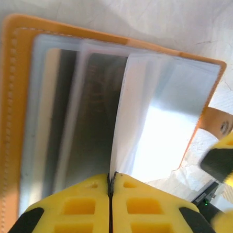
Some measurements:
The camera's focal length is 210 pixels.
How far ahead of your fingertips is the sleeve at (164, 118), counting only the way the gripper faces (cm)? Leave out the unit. 7.4
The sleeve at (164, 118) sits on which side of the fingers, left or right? right
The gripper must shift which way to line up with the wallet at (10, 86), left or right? left
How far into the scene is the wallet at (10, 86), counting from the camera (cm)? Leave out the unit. 7.3
